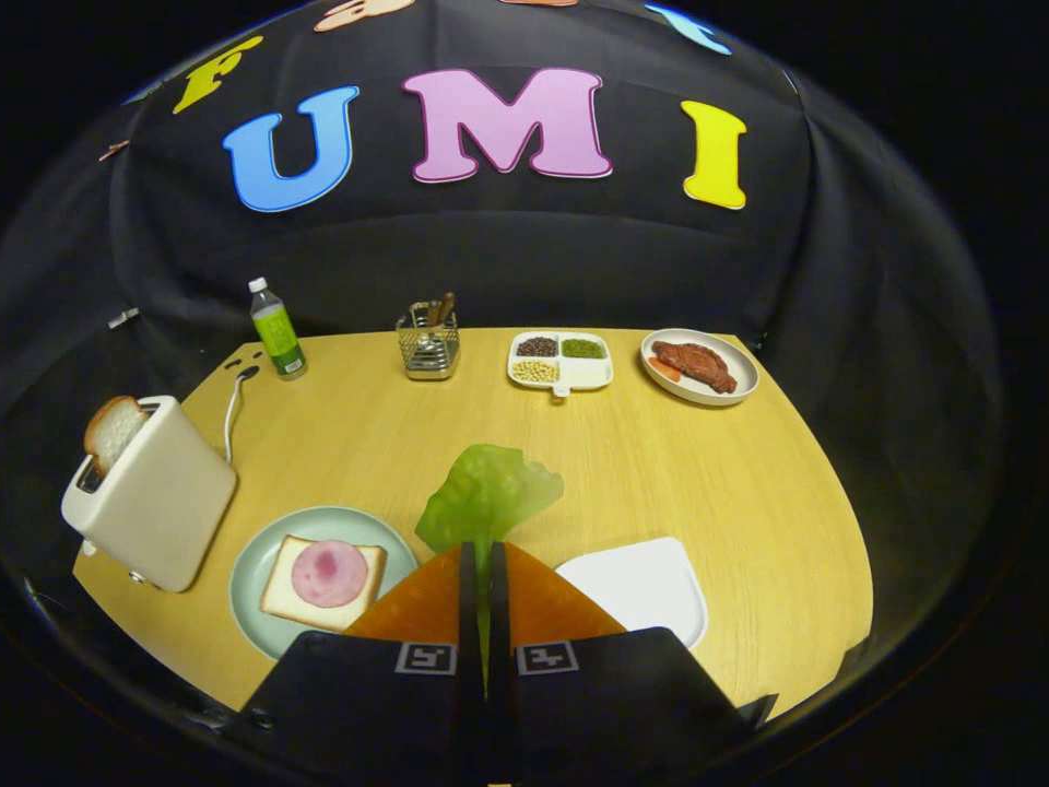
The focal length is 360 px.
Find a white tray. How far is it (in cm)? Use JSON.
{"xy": [643, 585], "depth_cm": 25.4}
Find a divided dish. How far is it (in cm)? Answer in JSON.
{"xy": [562, 363], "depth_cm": 53.5}
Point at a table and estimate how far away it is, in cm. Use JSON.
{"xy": [653, 470], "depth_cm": 37.2}
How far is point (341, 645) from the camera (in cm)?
6.1
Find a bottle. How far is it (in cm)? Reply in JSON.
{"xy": [278, 331], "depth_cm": 55.0}
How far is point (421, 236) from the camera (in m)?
0.620
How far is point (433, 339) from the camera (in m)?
0.515
